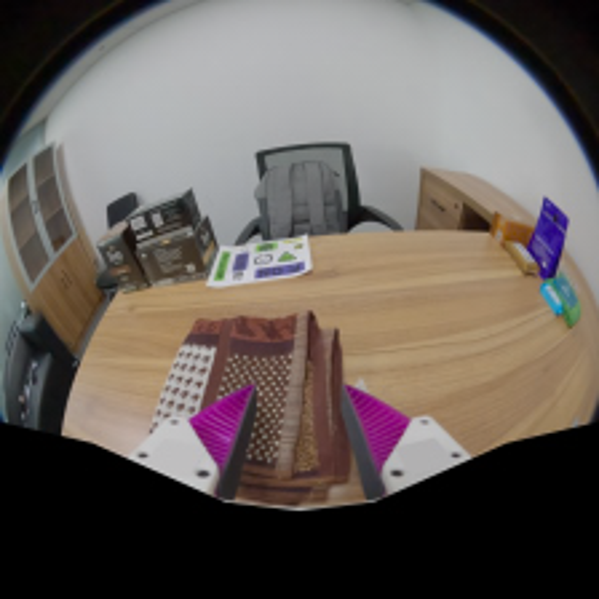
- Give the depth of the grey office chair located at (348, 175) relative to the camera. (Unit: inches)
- 34.8 in
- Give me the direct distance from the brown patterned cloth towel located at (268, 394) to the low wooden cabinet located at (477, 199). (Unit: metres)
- 0.983 m
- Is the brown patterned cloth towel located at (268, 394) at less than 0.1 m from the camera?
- no
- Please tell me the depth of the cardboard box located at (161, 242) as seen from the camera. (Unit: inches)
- 14.4 in
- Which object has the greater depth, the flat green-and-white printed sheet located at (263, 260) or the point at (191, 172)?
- the point at (191, 172)
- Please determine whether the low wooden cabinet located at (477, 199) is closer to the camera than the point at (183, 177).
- yes
